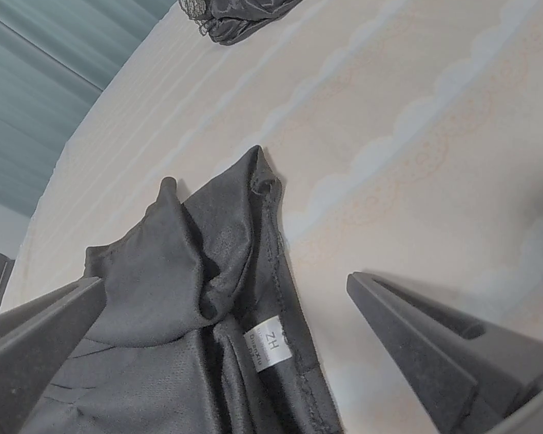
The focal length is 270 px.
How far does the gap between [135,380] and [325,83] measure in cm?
23.0

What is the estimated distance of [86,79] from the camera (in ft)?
4.156

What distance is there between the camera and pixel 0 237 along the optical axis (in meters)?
1.628

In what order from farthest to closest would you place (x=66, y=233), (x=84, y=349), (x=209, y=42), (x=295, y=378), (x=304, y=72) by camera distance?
(x=66, y=233) > (x=209, y=42) > (x=84, y=349) > (x=304, y=72) > (x=295, y=378)

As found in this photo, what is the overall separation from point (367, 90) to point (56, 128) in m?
2.098

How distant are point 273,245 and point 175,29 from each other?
679 mm

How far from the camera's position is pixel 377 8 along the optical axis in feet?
0.493

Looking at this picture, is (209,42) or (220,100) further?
(209,42)

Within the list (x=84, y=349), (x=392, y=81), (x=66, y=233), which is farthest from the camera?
(x=66, y=233)

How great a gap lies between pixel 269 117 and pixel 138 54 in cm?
94.4

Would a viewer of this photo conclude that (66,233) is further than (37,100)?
No

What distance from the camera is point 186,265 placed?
0.161 m

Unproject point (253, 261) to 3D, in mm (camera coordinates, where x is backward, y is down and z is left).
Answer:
(-144, 24, 9)

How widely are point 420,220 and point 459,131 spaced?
0.042 m

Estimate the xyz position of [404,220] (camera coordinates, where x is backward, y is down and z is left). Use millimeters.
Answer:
(-108, 3, -54)

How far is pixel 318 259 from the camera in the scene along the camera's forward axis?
127 mm

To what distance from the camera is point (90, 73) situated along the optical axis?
1242 mm

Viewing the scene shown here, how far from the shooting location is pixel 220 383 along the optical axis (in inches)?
4.81

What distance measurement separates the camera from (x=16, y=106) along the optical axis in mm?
1178

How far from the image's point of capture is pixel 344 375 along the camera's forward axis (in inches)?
3.96

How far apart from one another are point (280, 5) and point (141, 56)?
29.09 inches

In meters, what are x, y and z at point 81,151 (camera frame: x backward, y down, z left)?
(-0.675, -0.181, 0.589)
